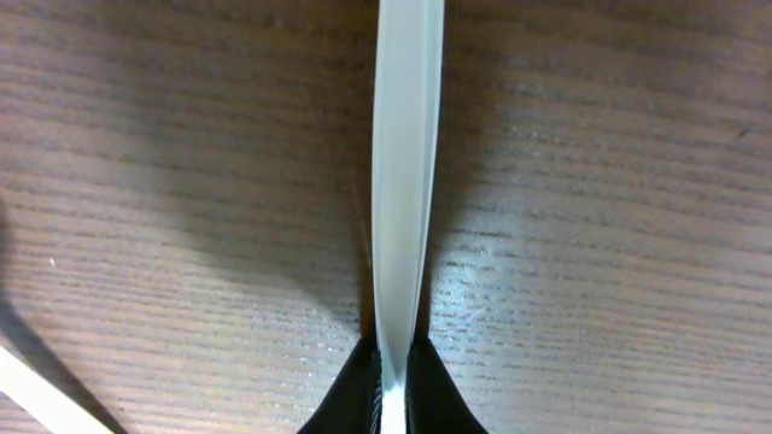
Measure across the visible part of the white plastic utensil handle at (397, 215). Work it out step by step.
True span ≈ 1.0 cm
Edge pixels: (373, 214), (428, 217)
Span in the image = sqrt((428 - 373)^2 + (217 - 214)^2) = 55 px
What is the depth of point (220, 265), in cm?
8.1
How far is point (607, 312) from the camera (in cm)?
8.9
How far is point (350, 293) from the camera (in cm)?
8.5
